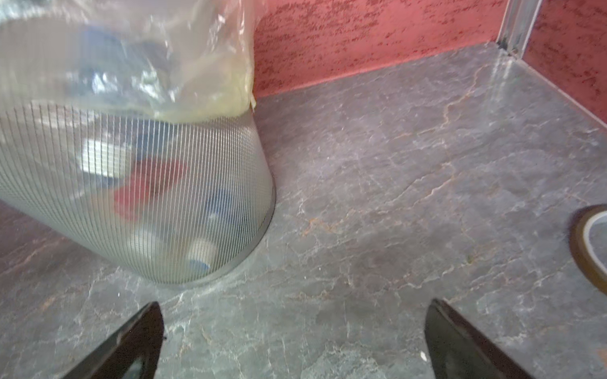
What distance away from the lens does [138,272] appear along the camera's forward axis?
0.984ft

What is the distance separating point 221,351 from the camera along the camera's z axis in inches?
10.90

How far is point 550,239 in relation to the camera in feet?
0.907

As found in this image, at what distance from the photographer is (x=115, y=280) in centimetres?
35.0

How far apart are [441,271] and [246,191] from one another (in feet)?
0.691

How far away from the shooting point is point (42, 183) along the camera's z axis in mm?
169

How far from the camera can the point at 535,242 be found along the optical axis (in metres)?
0.278

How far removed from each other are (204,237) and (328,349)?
15.4 centimetres

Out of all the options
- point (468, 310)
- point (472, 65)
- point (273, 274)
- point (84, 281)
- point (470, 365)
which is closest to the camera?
point (470, 365)

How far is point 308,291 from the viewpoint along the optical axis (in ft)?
0.963

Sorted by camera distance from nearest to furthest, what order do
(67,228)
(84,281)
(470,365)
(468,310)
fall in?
(470,365) < (67,228) < (468,310) < (84,281)

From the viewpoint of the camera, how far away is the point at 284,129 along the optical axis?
0.461 meters

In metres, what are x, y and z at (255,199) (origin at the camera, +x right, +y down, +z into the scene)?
(-0.056, 0.010, 0.313)

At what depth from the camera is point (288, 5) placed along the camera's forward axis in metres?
0.435

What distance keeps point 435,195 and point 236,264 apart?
0.247 meters

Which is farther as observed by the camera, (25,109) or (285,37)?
(285,37)

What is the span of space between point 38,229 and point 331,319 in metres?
0.507

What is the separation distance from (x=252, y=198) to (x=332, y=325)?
14.5cm

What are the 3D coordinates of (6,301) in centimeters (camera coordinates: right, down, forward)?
(-41.1, 14.4, 36.5)

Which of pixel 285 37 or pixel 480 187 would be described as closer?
pixel 480 187

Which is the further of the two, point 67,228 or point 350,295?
point 350,295

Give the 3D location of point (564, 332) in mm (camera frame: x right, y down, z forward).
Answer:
(207, 105, 236)

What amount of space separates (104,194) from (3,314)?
1.111 feet
